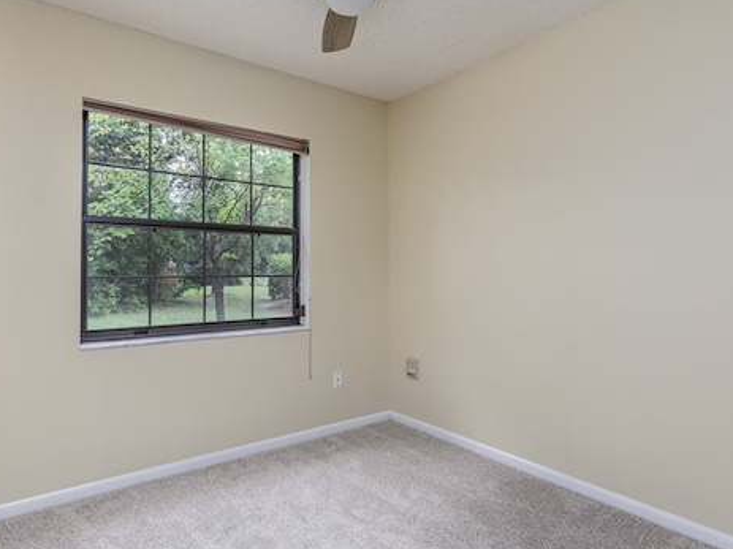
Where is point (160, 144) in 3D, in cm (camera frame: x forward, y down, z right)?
(273, -72, -114)

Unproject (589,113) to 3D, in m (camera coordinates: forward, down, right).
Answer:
(2.47, -0.80, 1.11)

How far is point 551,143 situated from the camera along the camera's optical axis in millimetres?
2637

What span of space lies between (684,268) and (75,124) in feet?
9.48

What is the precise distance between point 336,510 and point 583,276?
166 cm

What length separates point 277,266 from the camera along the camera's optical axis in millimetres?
3254

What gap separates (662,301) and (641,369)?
329 mm

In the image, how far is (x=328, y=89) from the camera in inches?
132

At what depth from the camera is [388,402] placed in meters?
3.72

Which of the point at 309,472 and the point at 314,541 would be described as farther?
the point at 309,472

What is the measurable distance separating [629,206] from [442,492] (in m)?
1.67

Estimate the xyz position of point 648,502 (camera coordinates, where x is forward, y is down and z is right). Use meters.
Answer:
(2.27, 1.03, 1.27)

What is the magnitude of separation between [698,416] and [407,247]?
6.53ft

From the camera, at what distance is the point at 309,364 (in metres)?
3.29

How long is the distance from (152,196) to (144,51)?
0.76m

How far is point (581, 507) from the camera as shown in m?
2.38

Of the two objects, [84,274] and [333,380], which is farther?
[333,380]

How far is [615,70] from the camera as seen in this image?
2362 millimetres

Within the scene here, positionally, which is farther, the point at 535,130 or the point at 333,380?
the point at 333,380

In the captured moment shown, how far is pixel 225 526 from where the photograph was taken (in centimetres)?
219

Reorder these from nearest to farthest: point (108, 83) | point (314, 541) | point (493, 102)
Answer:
1. point (314, 541)
2. point (108, 83)
3. point (493, 102)

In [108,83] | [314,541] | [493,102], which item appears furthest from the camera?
[493,102]

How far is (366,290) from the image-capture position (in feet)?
11.7
